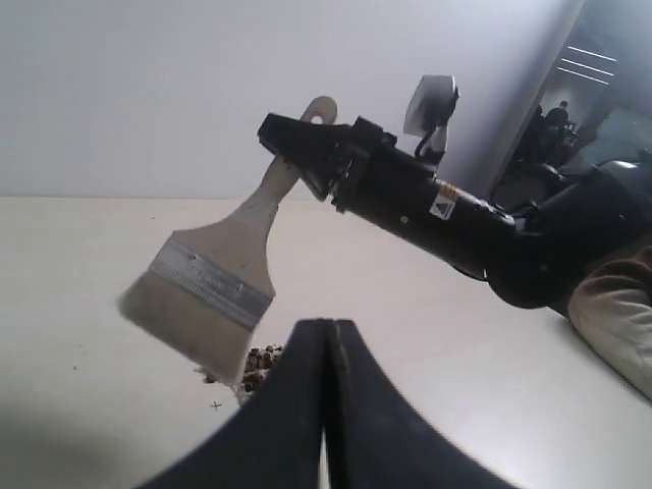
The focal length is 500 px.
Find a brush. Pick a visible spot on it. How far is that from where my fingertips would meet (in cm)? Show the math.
Where the fingertips would meet: at (331, 355), depth ≈ 12.0 cm
Brush: at (205, 292), depth ≈ 28.7 cm
Forward = object depth − fingertip depth = 28.7 − 12.0 = 16.7 cm
Right of the fingertips ≈ -7.0 cm
Down from the fingertips ≈ 0.9 cm
Straight-line distance = √(forward² + right² + down²) = √(16.7² + (-7.0)² + 0.9²) = 18.1 cm
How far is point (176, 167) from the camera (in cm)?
75.0
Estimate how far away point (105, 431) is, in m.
0.36
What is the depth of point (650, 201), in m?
0.32
